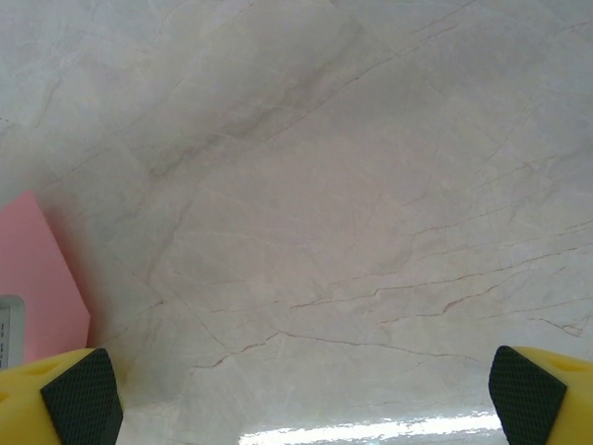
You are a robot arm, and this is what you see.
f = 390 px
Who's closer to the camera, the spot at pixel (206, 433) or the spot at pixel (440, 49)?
the spot at pixel (440, 49)

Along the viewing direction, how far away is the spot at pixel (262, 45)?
approx. 22.2 centimeters

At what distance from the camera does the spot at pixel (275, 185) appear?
approx. 22.1 centimeters

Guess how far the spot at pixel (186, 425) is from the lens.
approx. 24.6 centimeters

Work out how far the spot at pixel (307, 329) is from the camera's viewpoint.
approx. 21.7 centimeters

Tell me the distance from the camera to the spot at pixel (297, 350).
approx. 22.0 centimeters

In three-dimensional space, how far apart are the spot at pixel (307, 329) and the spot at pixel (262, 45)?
approx. 16.4 centimeters

